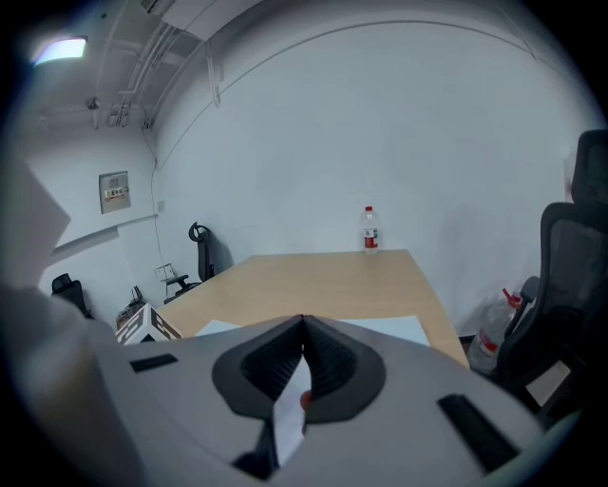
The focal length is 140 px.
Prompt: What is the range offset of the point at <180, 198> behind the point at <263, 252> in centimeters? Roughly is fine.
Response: About 28 cm

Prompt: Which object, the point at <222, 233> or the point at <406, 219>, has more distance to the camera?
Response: The point at <222, 233>

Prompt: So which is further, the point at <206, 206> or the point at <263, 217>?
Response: The point at <206, 206>

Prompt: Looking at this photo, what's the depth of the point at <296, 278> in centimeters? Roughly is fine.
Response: About 59 cm

